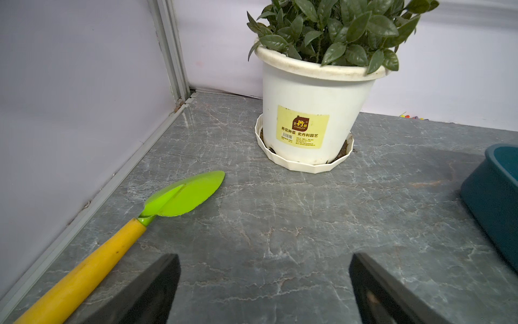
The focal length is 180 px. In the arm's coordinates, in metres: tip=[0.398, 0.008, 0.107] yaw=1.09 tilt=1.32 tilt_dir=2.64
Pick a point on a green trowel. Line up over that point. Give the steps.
Green trowel: at (183, 196)
Spot straight below the gripper: (255, 310)
Gap right in the picture ~ -0.085 m
Gap up in the picture ~ 0.094 m
Picture right, in the arm's axes = (cos(yaw), sin(yaw)) = (cos(1.09), sin(1.09)) = (0.462, 0.887)
Picture up, in the arm's axes = (-sin(yaw), cos(yaw)) = (-0.887, 0.462)
Move = gap right * picture right + gap up * picture up = -0.085 * (0.462, 0.887) + 0.094 * (-0.887, 0.462) = (-0.123, -0.032) m
New position = tip + move = (0.398, 0.008) + (-0.123, -0.032) = (0.275, -0.024) m
Distance to move = sqrt((-0.123)**2 + (-0.032)**2) = 0.127 m
Lined up to begin with (within 0.02 m)? 0.127 >= 0.02, so no
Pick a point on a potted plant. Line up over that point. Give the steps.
Potted plant: at (307, 111)
Spot straight below the gripper: (255, 310)
Gap right in the picture ~ 0.056 m
Gap up in the picture ~ 0.153 m
Picture right, in the arm's axes = (cos(yaw), sin(yaw)) = (cos(1.09), sin(1.09)) = (0.462, 0.887)
Picture up, in the arm's axes = (-sin(yaw), cos(yaw)) = (-0.887, 0.462)
Move = gap right * picture right + gap up * picture up = 0.056 * (0.462, 0.887) + 0.153 * (-0.887, 0.462) = (-0.110, 0.120) m
New position = tip + move = (0.398, 0.008) + (-0.110, 0.120) = (0.288, 0.128) m
Distance to move = sqrt((-0.110)**2 + 0.120**2) = 0.163 m
Lined up to begin with (within 0.02 m)? 0.163 >= 0.02, so no
